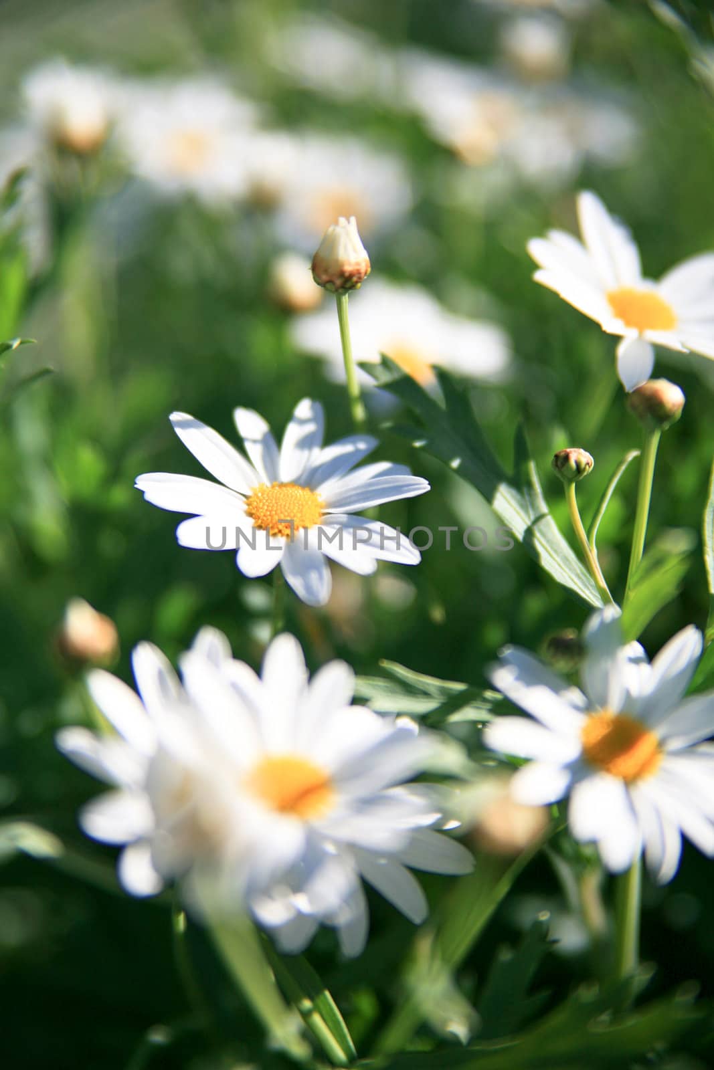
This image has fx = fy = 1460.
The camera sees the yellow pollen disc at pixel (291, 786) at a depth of 19.6cm.
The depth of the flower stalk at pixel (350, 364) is 24.2cm.
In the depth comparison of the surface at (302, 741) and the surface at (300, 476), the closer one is the surface at (302, 741).
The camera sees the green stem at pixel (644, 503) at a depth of 22.9cm.
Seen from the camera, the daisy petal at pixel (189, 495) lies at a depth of 22.4cm.
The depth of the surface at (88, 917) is 29.1cm.
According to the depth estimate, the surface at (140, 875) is 19.4cm from the camera.
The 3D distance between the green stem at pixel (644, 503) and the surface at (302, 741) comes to 6.8cm.
